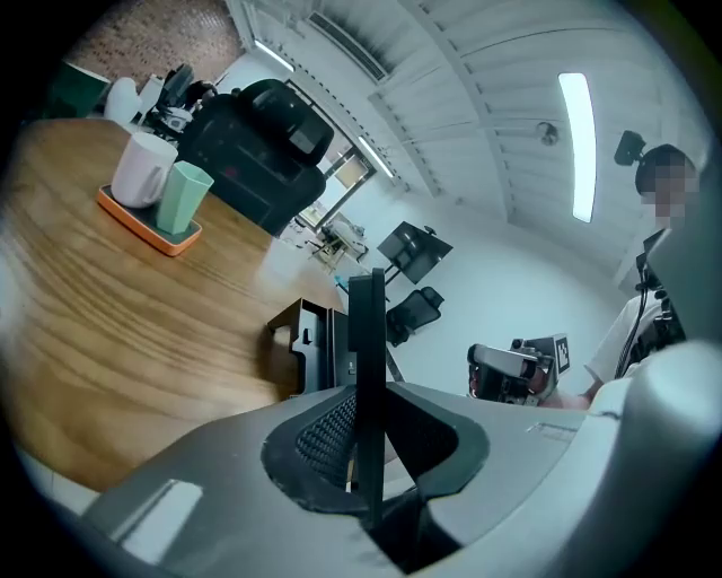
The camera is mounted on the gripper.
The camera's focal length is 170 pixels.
In this image, which is closer: the spot at pixel x=498, y=186 or the spot at pixel x=257, y=251?
1: the spot at pixel x=257, y=251
2: the spot at pixel x=498, y=186
1
Could you work out the distance between the spot at pixel x=428, y=207 and the spot at pixel x=310, y=234?
1: 1.34 metres
2: 2.64 metres
2
What's the depth of the spot at pixel x=295, y=191 in this frame?
1: 0.49 metres
2: 0.95 metres
1
Along the viewing direction, how far away is the spot at pixel x=463, y=261?
1: 5.87 metres
2: 2.12 metres
3: 4.18 metres
4: 2.98 metres
2
The spot at pixel x=310, y=234 nearer to the lens than the spot at pixel x=428, y=207?
1: Yes
2: No
2
Estimate depth: the spot at pixel x=398, y=176.
1: 7.48 metres
2: 3.74 metres
2
